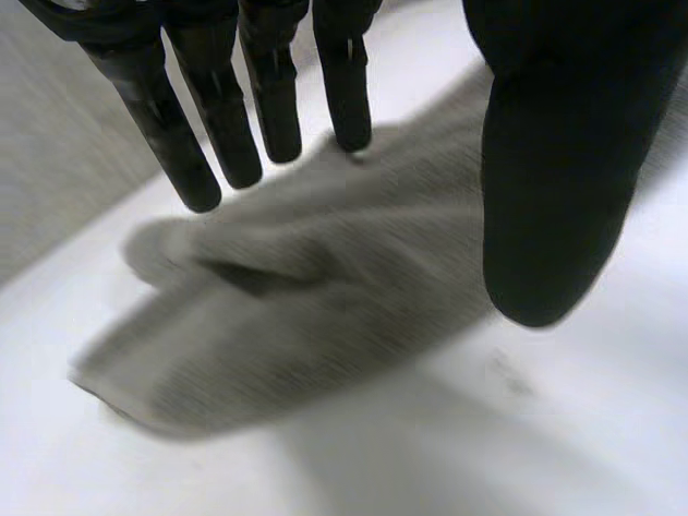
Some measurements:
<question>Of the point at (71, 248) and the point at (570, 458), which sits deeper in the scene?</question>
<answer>The point at (71, 248)</answer>
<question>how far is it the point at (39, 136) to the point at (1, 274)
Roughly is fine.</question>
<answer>Roughly 0.20 meters</answer>
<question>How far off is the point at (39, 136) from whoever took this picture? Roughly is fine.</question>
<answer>Roughly 0.60 meters</answer>
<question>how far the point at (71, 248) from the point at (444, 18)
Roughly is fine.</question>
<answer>Roughly 0.73 meters</answer>
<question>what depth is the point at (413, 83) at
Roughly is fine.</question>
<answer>Roughly 0.62 meters</answer>
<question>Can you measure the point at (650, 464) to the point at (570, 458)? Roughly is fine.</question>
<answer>Roughly 0.03 meters</answer>
